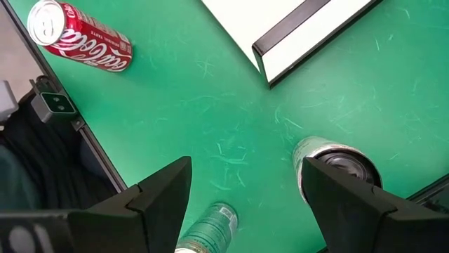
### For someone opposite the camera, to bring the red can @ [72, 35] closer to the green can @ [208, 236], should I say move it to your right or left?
Left.

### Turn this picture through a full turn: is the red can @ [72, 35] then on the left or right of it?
Left.

